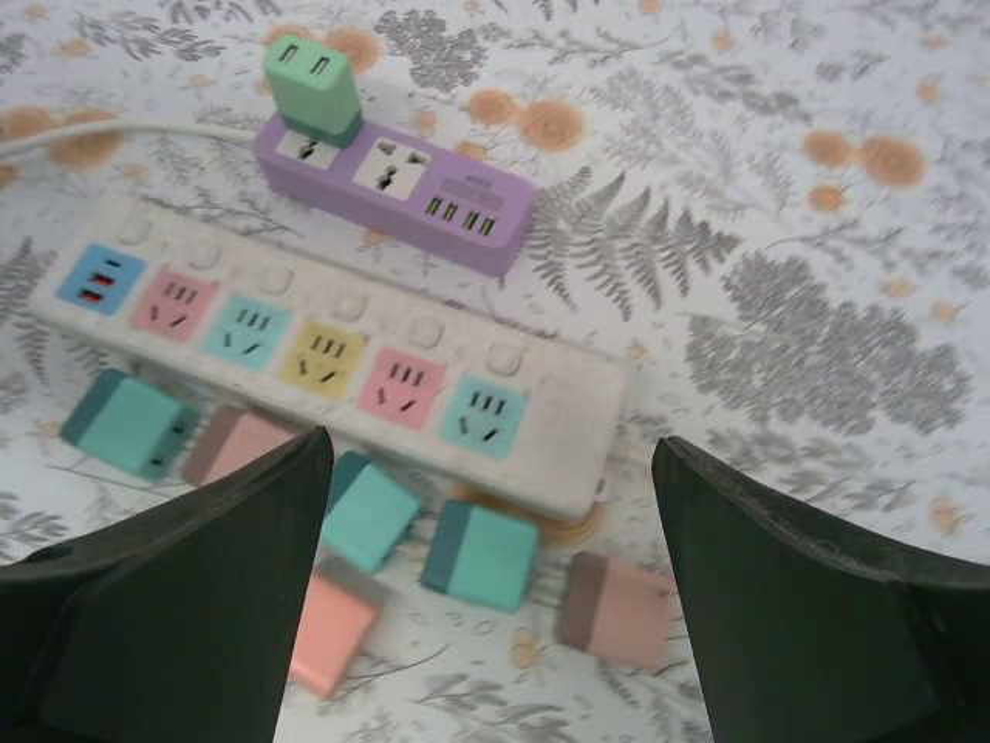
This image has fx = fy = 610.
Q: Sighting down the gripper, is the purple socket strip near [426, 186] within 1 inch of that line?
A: no
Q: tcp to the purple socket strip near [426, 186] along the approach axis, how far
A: 8.2 inches
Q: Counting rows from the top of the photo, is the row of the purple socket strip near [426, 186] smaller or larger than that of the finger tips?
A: smaller
